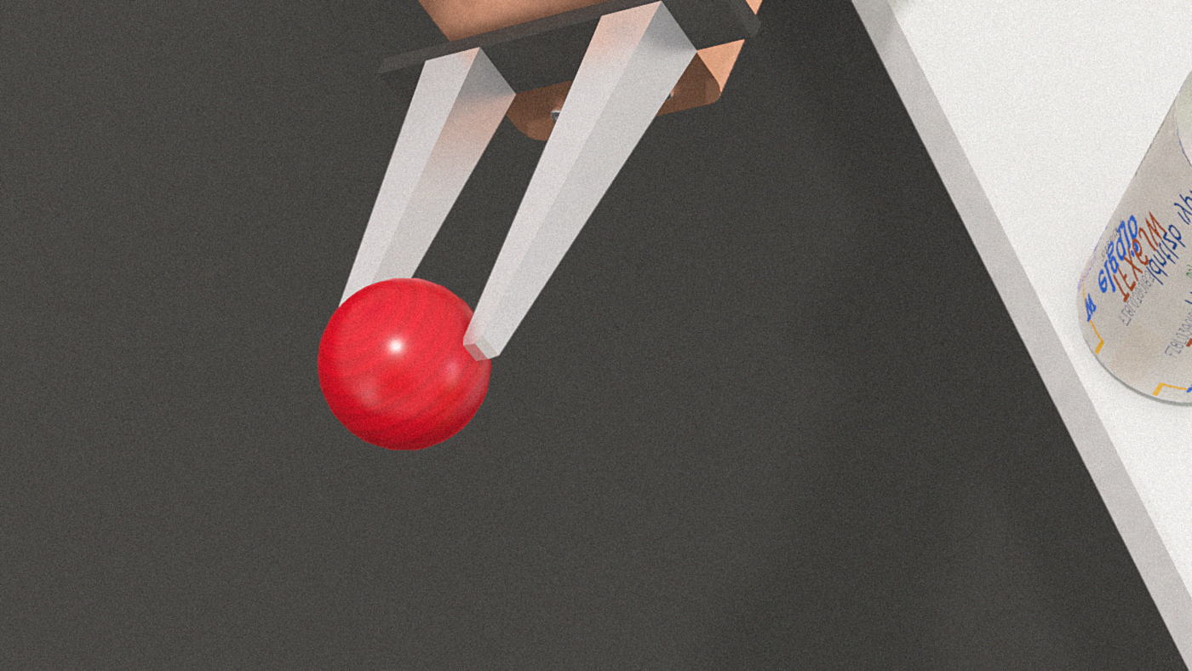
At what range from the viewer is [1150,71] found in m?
0.964

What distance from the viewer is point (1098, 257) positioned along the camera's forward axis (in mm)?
888

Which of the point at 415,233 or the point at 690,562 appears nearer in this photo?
the point at 415,233

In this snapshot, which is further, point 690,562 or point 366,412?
point 690,562

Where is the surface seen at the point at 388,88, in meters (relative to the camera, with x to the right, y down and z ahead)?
(-0.123, -0.146, 1.640)

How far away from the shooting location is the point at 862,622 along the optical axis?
59.56 inches

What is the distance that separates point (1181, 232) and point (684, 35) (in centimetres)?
21.6

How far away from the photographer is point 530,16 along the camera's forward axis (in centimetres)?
70.2

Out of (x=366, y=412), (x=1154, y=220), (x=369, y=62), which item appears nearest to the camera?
(x=366, y=412)

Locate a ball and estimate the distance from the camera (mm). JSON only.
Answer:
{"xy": [401, 364], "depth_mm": 619}

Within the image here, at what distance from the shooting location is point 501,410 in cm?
154.9

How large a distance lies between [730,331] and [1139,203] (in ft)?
2.457

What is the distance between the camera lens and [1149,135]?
37.45 inches

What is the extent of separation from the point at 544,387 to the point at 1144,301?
72.6cm

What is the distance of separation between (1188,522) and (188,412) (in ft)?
2.513

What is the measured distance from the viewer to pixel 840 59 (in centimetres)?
168.4

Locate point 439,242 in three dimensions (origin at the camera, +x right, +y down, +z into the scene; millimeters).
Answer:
(-90, -54, 1595)

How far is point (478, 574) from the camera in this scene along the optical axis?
1.502 metres
